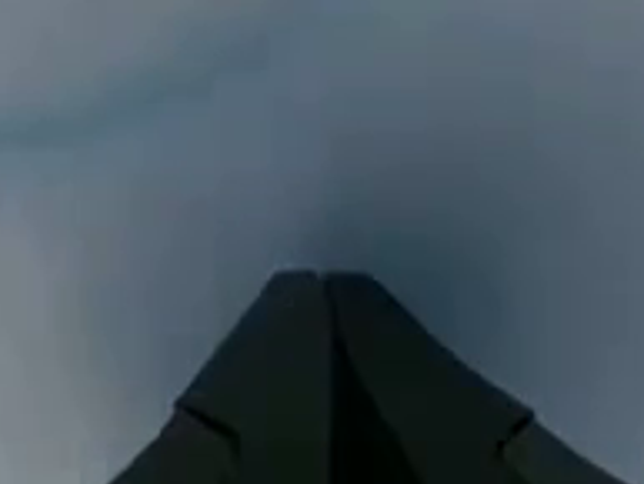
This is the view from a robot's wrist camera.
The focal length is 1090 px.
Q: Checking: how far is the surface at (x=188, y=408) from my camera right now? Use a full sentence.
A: The estimated depth of the surface at (x=188, y=408) from the camera is 76 millimeters.
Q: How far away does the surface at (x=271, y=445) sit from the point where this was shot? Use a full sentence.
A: The range from the camera to the surface at (x=271, y=445) is 72 millimeters.
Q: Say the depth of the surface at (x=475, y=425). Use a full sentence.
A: The camera sees the surface at (x=475, y=425) at a depth of 76 millimeters.
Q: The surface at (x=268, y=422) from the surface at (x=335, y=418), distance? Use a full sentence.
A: The 3D distance between the surface at (x=268, y=422) and the surface at (x=335, y=418) comes to 12 millimeters.
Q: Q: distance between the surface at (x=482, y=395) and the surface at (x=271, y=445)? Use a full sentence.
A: The 3D distance between the surface at (x=482, y=395) and the surface at (x=271, y=445) comes to 18 millimeters.
